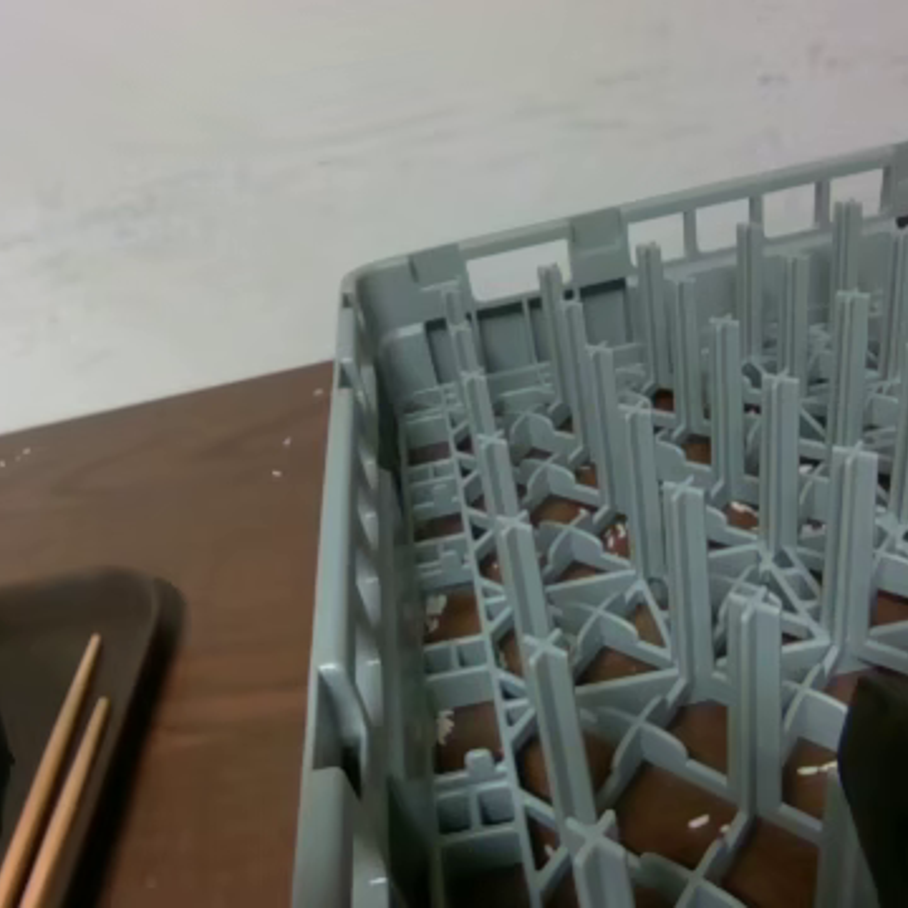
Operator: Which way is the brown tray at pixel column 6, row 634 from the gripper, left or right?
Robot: Left
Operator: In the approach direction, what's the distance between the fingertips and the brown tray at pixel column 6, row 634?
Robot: 25.7 centimeters
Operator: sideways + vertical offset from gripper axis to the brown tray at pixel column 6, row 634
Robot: 21.1 centimeters left, 18.0 centimeters down
